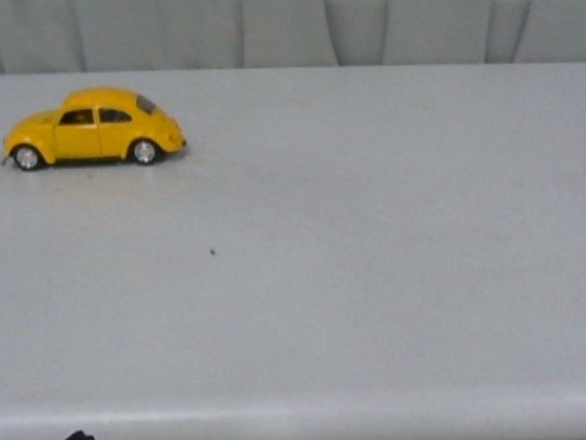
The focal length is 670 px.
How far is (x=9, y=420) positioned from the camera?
243 millimetres

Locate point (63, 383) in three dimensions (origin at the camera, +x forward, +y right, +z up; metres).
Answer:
(0.262, -0.092, -0.065)

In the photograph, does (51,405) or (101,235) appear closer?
(51,405)

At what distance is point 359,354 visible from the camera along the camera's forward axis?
277mm

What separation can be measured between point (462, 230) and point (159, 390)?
0.665 feet

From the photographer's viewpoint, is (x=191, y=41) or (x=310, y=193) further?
(x=191, y=41)

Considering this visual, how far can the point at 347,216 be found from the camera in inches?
15.74

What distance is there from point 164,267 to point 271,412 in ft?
0.415

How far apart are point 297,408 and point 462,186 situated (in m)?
0.238

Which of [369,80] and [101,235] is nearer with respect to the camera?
[101,235]

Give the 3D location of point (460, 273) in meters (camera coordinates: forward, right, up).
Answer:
(0.338, 0.084, -0.028)

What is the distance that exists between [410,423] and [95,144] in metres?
0.308

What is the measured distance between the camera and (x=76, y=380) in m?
0.264

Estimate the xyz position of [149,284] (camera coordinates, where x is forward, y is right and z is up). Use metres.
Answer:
(0.333, -0.072, -0.032)

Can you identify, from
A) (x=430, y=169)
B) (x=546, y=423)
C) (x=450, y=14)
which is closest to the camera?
(x=546, y=423)

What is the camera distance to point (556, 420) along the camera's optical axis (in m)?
0.247

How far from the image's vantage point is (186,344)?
0.285m

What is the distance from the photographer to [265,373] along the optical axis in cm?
26.7

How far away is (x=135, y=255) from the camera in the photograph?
0.360 meters

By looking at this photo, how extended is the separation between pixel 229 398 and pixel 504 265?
0.168 m

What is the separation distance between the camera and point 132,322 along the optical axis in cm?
30.2

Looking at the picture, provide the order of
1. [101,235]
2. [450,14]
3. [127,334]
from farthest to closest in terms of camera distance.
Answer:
[450,14] → [101,235] → [127,334]

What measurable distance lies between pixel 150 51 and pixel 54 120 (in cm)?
17.6
